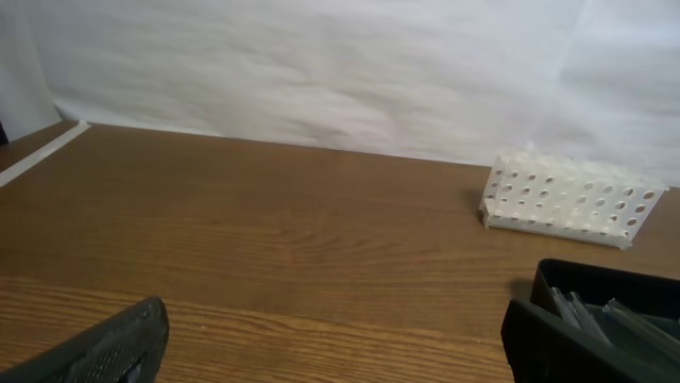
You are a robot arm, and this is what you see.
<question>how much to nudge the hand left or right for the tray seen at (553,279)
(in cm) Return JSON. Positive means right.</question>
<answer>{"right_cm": 20.5}</answer>
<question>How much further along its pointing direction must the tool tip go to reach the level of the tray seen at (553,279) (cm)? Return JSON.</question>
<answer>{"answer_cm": 20.7}</answer>
